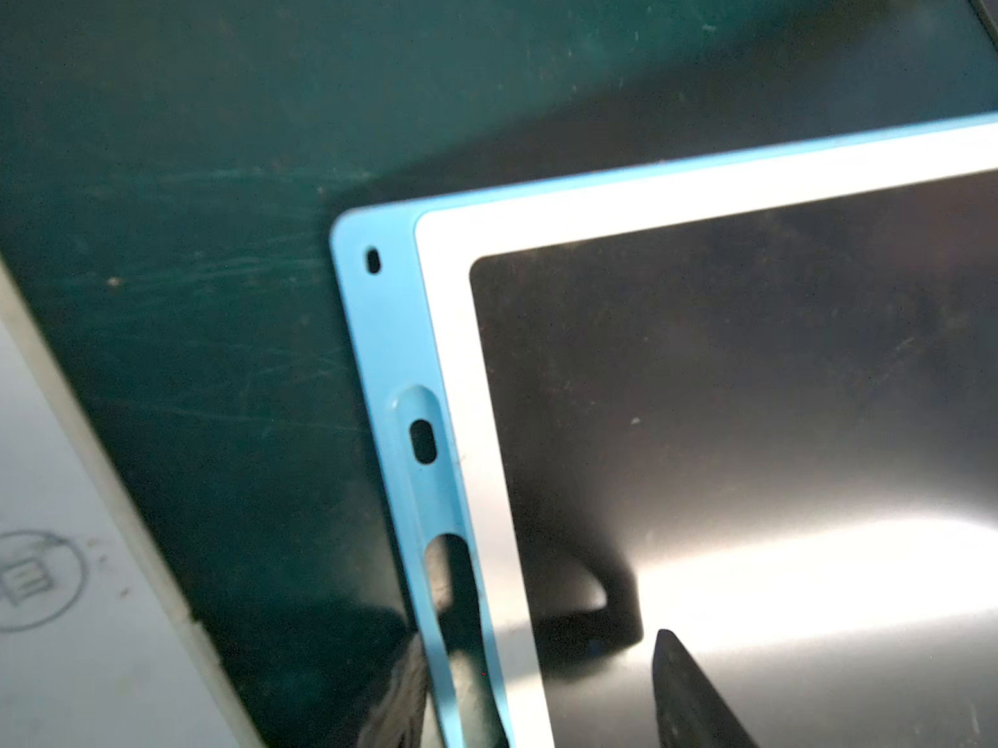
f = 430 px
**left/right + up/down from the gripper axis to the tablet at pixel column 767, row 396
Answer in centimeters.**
4.9 centimeters right, 4.6 centimeters up

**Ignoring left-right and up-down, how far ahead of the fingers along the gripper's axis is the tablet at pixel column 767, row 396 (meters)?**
0.020 meters

